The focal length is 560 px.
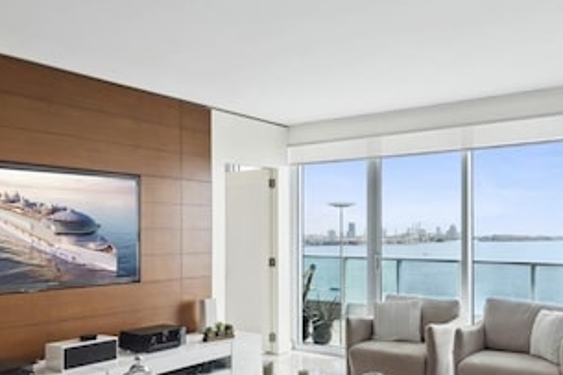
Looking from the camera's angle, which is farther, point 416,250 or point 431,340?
point 416,250

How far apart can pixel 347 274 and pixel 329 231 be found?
528mm

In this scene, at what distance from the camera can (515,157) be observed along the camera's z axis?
4979 millimetres

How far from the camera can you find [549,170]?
15.7 feet

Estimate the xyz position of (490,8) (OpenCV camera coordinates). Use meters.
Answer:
(1.13, -0.96, 3.04)

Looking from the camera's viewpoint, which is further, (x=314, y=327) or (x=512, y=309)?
(x=314, y=327)

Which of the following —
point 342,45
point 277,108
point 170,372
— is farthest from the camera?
point 277,108

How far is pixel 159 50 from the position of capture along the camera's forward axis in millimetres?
3881

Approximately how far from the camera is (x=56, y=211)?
167 inches

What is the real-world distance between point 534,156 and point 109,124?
11.8 feet

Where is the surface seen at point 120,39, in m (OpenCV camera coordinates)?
(-0.97, -0.89, 3.69)

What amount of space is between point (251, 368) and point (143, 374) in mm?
2339

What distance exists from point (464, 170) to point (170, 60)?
2.85m

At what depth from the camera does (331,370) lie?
17.5 feet

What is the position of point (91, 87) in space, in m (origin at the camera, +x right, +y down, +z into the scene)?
(-1.43, -0.74, 4.57)

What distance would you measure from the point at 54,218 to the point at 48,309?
0.65 meters

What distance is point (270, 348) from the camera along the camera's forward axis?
6185 millimetres

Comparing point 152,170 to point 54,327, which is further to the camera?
point 152,170

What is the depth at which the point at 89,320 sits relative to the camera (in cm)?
435

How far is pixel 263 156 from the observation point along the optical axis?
237 inches

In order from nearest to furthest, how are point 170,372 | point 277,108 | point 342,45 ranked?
point 342,45, point 170,372, point 277,108

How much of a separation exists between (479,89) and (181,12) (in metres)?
2.63

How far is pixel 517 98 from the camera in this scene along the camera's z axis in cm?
478
